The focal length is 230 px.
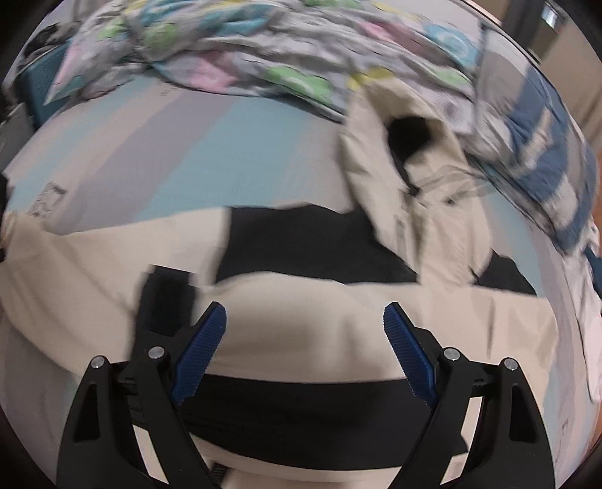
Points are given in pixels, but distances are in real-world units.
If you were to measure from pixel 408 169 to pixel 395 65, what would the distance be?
204 millimetres

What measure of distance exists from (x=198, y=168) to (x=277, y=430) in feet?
1.006

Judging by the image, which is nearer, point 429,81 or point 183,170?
point 183,170

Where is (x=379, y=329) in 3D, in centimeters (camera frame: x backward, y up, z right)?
(-17.9, -7.0, 6.1)

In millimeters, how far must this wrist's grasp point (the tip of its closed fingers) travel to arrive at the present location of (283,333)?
54

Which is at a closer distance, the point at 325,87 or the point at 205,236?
the point at 205,236

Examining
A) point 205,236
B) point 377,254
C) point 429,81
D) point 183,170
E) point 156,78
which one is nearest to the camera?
point 205,236

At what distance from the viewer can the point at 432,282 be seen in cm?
22.6

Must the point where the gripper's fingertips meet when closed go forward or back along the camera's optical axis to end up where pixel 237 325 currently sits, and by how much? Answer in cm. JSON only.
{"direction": "forward", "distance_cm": 3.4}

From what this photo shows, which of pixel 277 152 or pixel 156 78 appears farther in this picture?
pixel 156 78

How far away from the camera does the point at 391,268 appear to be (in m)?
0.227

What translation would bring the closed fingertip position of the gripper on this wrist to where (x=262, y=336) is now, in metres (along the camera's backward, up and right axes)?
(-0.036, -0.032, -0.034)

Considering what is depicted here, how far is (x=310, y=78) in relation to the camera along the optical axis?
1.134ft

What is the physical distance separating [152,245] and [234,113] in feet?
0.956

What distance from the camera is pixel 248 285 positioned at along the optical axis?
0.177 meters

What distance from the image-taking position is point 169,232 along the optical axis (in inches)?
7.94

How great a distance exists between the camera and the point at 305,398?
0.146 metres

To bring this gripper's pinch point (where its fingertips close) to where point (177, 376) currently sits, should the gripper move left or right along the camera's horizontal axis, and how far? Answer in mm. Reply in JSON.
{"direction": "left", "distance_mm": 44}

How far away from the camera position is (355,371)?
0.165 meters

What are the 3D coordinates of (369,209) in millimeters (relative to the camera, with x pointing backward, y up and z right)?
(-248, 41, 70)

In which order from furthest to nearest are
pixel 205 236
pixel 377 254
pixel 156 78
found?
pixel 156 78, pixel 377 254, pixel 205 236

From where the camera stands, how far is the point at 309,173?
308 millimetres

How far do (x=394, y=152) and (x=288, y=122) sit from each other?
188 mm

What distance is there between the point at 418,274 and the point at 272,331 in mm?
163

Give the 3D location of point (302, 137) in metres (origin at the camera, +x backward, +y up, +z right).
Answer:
(-0.349, 0.176, -0.006)

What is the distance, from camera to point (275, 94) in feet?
1.270

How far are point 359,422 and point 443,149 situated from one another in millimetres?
421
